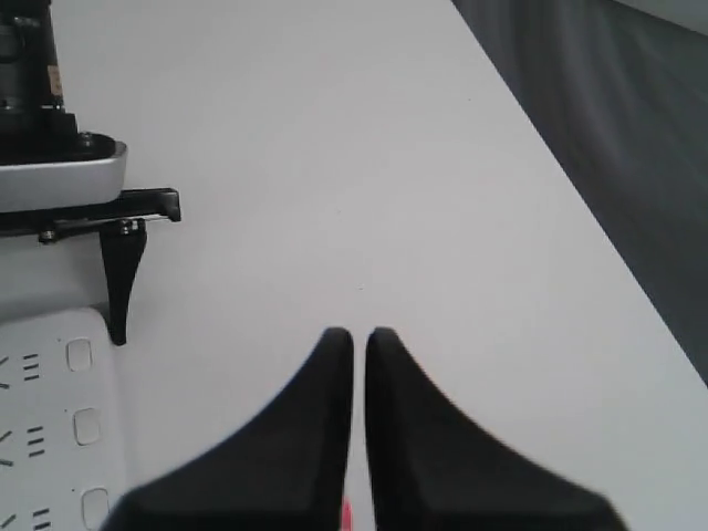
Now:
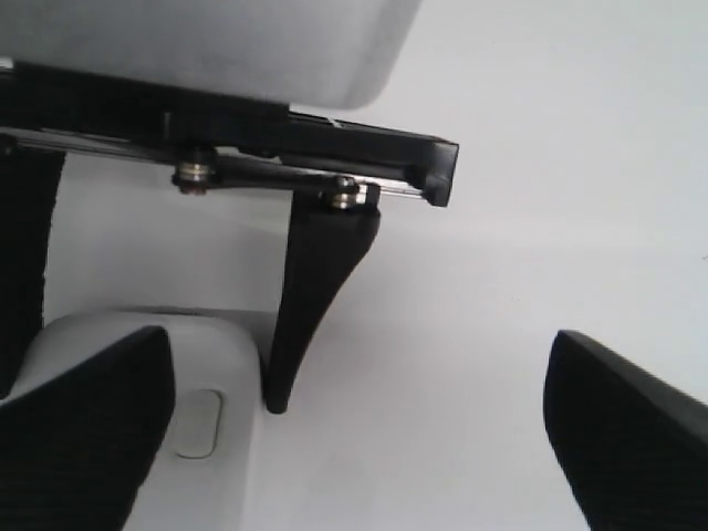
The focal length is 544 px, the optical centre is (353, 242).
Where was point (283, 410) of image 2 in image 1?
[125, 342]
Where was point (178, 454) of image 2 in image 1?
[72, 370]
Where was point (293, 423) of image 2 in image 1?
[133, 351]
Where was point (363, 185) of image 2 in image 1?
[134, 220]
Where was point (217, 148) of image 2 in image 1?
[56, 221]
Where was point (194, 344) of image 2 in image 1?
[65, 322]
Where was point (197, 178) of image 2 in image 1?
[50, 237]
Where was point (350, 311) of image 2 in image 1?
[151, 288]
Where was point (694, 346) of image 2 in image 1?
[333, 258]
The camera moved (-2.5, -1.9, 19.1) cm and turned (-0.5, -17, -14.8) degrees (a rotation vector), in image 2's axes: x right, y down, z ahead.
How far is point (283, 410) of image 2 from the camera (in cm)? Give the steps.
Match in image 1: (125, 342)
Lens distortion: small
With the camera's turn undone = (125, 342) rotated by (0.5, 17, 14.8) degrees = (281, 293)
Shift in y = 293 − 410 = -117 px
Pixels from centre = 293 − 242 = 51 px
Depth = (focal length × move down − pixels from centre × move ahead) ÷ shift = (544 × (-1.9) − 51 × 19.1) ÷ (-117) = (-1033.6 − 974.1) ÷ (-117) = -2007.7 ÷ (-117) = 17.2 cm
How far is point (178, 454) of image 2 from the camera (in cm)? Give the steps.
Match in image 1: (72, 370)
Lens distortion: small
With the camera's turn undone = (72, 370) rotated by (0.5, 17, 14.8) degrees = (233, 304)
Shift in y = 304 − 454 = -150 px
Pixels from centre = 304 − 242 = 62 px
Depth = (focal length × move down − pixels from centre × move ahead) ÷ shift = (544 × (-1.9) − 62 × 19.1) ÷ (-150) = (-1033.6 − 1184.2) ÷ (-150) = -2217.8 ÷ (-150) = 14.8 cm
